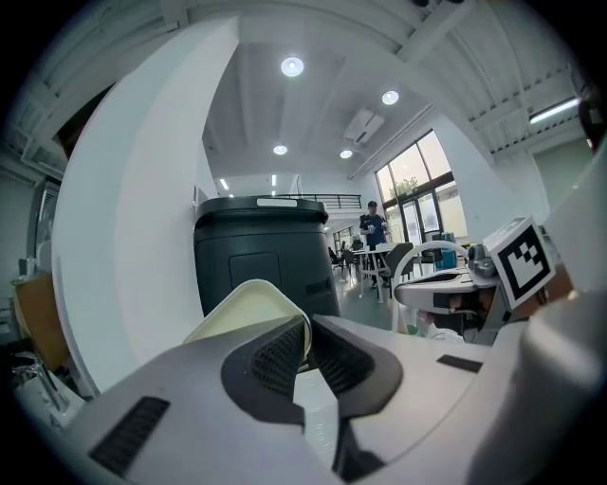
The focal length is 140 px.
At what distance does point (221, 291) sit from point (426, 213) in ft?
19.171

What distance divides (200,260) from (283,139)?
18.741 feet

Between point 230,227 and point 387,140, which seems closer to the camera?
point 230,227

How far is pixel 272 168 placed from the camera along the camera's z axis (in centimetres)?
539.5

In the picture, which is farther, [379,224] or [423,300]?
[379,224]

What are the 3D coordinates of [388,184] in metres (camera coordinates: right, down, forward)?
(3.645, -2.640, 5.515)

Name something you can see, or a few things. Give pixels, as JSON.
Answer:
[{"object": "cream dish", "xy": [248, 307]}]

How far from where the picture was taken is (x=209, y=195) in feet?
7.253

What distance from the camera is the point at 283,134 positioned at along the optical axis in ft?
14.296

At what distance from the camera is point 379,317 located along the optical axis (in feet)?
5.188

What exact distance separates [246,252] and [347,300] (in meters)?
2.315

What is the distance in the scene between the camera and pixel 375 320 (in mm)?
1551

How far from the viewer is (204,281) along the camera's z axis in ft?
1.273

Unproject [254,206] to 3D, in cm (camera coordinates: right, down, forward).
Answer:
(-15.0, -11.3, 40.2)

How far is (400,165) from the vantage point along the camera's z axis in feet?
15.346

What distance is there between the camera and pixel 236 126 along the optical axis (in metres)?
3.600

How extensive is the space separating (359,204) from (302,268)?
6730mm

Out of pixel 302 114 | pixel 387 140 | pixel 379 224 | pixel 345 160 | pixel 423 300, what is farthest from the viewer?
pixel 345 160
